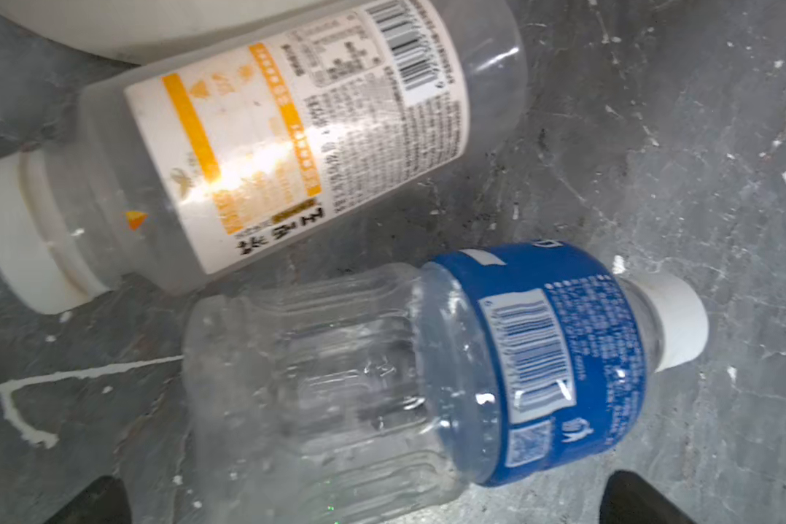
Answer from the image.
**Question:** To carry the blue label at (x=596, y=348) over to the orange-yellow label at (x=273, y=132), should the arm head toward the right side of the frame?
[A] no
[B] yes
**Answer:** A

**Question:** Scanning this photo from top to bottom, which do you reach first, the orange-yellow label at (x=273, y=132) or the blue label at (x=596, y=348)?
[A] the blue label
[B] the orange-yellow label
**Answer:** B

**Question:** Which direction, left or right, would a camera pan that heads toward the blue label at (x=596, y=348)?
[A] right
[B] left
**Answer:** A

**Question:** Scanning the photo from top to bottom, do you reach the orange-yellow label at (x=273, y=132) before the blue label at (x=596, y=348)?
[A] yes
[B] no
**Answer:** A

